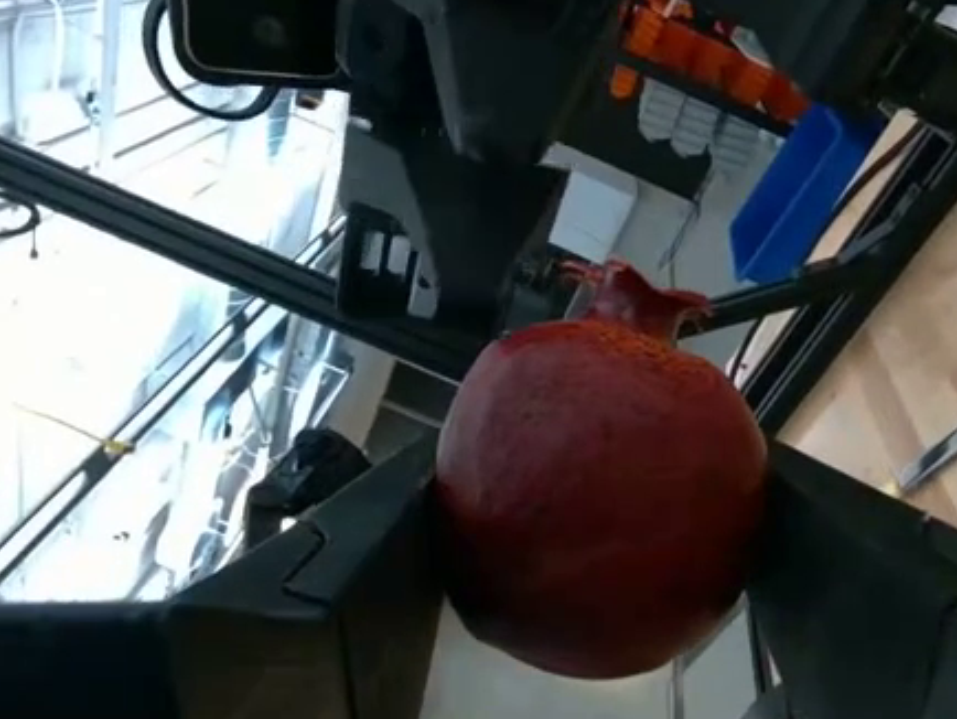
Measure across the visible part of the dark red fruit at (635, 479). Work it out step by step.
Real size ≈ 3.9 cm
Edges: (442, 431), (762, 511)
Size in the image = sqrt((762 - 442)^2 + (511 - 431)^2) = 330 px
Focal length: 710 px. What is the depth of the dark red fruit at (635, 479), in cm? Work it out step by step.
Depth = focal length * real size / size in the image = 710 * 3.9 / 330 = 8.4 cm
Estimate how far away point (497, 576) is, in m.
0.080
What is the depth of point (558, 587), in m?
0.078
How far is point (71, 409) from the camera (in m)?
3.422
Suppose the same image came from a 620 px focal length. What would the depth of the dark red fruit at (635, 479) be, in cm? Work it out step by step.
Depth = focal length * real size / size in the image = 620 * 3.9 / 330 = 7.3 cm
